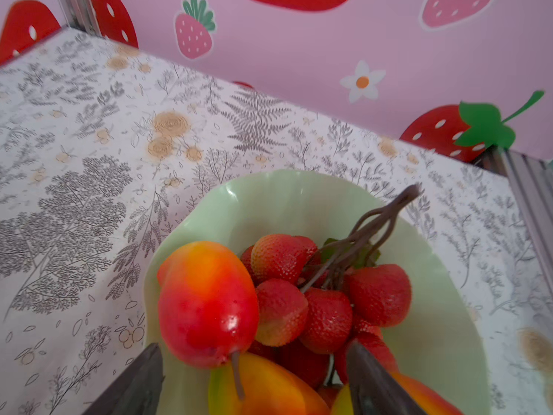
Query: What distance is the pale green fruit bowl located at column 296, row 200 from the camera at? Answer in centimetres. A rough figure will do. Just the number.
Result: 21
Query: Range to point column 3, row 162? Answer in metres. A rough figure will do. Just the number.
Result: 0.23
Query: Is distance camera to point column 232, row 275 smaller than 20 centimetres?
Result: yes
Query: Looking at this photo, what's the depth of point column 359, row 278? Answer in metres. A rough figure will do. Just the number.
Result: 0.17
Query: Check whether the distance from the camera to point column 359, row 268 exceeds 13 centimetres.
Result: yes
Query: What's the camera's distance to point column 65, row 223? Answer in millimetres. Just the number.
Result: 210
